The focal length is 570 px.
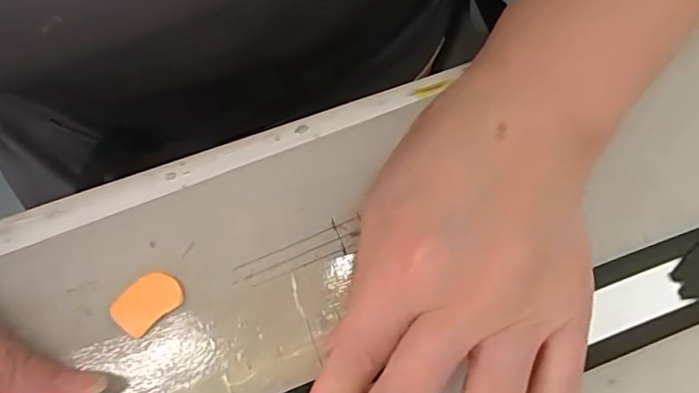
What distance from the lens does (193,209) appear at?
0.761 ft

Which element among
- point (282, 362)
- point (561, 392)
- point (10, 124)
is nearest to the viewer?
point (561, 392)

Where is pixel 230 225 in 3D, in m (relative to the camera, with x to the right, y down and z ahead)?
(-0.049, 0.012, 0.232)

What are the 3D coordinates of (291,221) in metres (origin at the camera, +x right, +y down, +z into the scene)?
(-0.024, 0.010, 0.234)

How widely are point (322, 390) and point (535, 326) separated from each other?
78 mm

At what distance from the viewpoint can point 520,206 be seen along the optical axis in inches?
7.30

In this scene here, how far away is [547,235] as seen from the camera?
186 millimetres

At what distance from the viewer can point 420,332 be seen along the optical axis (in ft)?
0.591

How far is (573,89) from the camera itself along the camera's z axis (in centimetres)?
19.7

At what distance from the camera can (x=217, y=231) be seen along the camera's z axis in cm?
23.0

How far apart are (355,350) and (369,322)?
0.039 feet

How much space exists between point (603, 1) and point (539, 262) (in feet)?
0.307

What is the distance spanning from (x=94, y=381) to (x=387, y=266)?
0.369 ft

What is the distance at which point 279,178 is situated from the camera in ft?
0.783

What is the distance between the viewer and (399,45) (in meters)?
0.367

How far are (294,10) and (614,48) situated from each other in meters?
0.137

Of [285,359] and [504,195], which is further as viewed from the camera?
[285,359]

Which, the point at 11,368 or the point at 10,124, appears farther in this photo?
the point at 10,124

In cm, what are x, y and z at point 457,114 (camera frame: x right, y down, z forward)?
(3.6, -2.8, 19.1)

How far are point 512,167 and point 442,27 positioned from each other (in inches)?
9.89

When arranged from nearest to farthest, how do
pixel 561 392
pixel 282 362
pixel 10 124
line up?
pixel 561 392, pixel 282 362, pixel 10 124

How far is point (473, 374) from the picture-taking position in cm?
18.0

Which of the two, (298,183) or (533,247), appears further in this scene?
(298,183)
